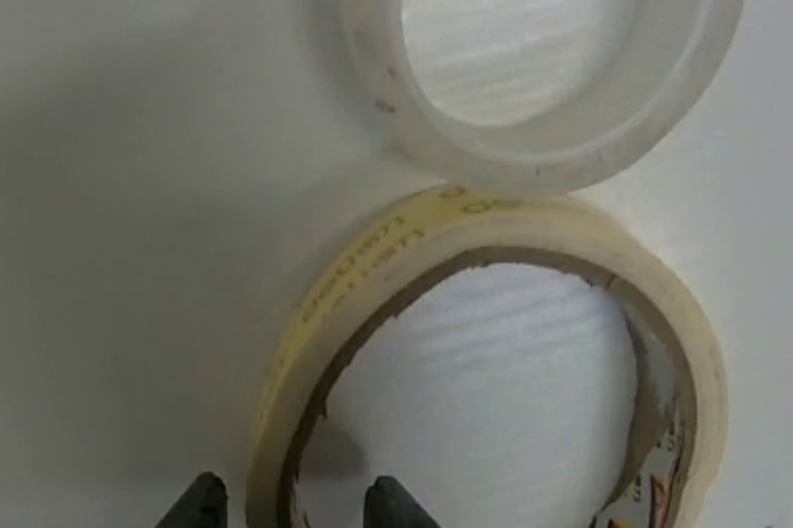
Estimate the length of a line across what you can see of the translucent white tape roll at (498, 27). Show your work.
Real size ≈ 5.4 cm
Edge pixels: (345, 27), (735, 27)
Apparent size = 735 − 345 = 390 px
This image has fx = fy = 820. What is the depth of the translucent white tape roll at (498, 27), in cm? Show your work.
Distance = focal length × real size ÷ apparent size = 820 × 5.4 ÷ 390 = 11.4 cm
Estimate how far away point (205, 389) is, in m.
0.145
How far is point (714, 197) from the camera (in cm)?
13.3
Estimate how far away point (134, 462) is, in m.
0.151
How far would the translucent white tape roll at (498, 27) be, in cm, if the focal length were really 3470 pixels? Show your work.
Distance = focal length × real size ÷ apparent size = 3470 × 5.4 ÷ 390 = 48.0 cm
